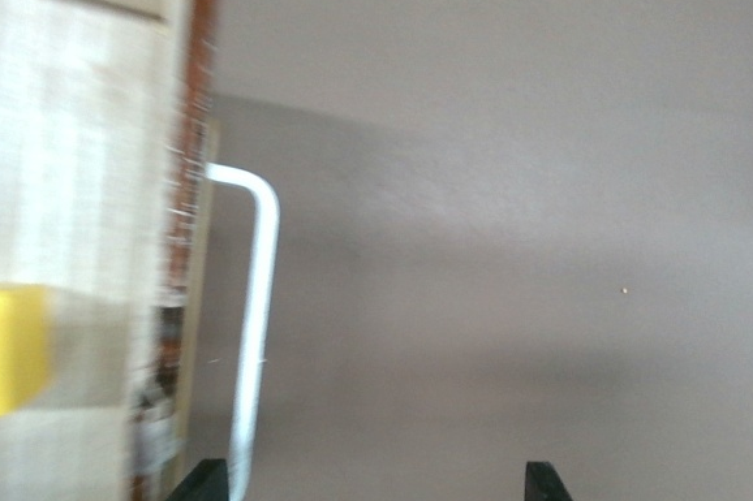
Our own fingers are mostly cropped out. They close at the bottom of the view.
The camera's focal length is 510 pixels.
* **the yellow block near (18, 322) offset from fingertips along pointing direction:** 13.1cm
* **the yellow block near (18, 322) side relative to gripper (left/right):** Left
